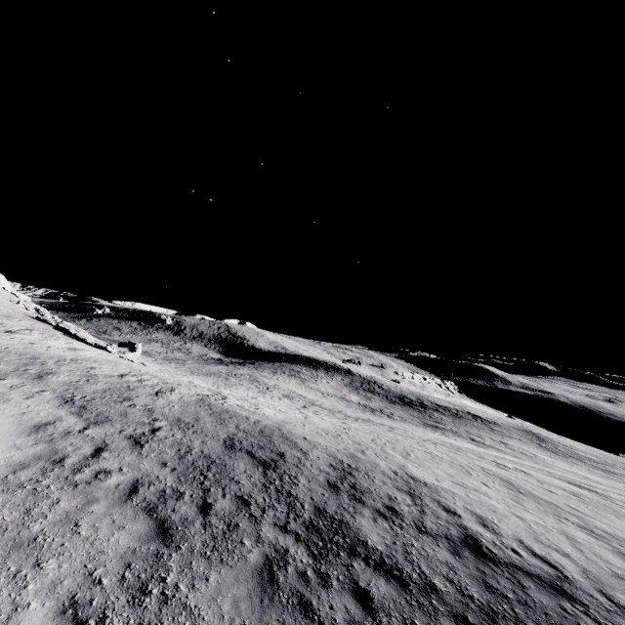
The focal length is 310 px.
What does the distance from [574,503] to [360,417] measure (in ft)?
85.4

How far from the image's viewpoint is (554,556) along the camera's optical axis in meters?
8.77

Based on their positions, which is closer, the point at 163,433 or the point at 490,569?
the point at 490,569

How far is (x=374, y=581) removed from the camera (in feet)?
22.0

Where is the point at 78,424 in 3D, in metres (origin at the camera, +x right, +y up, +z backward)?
(-7.77, -3.72, -10.38)

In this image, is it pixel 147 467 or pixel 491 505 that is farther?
pixel 491 505

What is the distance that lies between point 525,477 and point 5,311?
35563 millimetres

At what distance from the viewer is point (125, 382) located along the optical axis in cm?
1573

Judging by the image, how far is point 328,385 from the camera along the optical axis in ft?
216

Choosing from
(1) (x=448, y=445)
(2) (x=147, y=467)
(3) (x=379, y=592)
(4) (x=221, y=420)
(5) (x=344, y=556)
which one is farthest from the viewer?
(1) (x=448, y=445)

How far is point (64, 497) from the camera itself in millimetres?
7102

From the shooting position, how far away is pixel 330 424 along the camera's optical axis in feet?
62.8

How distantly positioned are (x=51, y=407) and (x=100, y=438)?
2.68 meters

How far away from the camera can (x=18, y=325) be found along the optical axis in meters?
19.7

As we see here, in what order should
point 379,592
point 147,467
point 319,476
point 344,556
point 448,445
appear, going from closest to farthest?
point 379,592, point 344,556, point 147,467, point 319,476, point 448,445

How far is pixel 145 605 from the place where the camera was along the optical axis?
5238mm

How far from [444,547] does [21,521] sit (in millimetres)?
9631

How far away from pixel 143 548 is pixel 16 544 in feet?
7.06

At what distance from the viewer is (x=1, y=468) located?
7473mm

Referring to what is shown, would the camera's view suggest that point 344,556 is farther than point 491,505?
No

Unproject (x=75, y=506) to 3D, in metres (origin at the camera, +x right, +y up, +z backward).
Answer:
(-5.25, -4.30, -6.93)

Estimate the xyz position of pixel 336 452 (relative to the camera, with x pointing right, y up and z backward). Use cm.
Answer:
(99, -579, -1291)

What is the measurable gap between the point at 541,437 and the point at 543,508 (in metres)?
53.9
